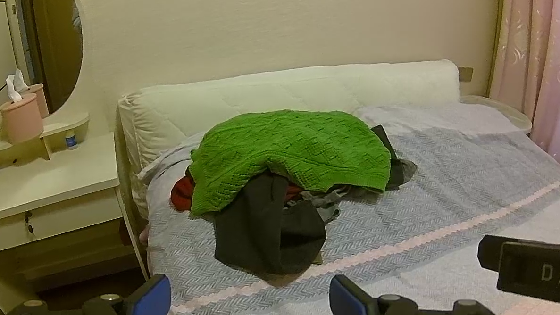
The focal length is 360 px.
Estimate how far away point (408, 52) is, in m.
1.237
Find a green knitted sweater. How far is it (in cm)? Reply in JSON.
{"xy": [289, 154], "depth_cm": 72.9}
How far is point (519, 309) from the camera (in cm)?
60.6
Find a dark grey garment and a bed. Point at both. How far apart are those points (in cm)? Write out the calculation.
Dark grey garment: pixel (270, 235), depth ≈ 65.7 cm
Bed: pixel (492, 187), depth ≈ 92.9 cm
Offset in the image plane ≈ 72.5 cm
Depth offset = 92.9 - 65.7 = 27.2 cm
Total distance = sqrt(offset in the image plane^2 + depth offset^2) = sqrt(72.5^2 + 27.2^2) = 77.4 cm
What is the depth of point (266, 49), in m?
1.032
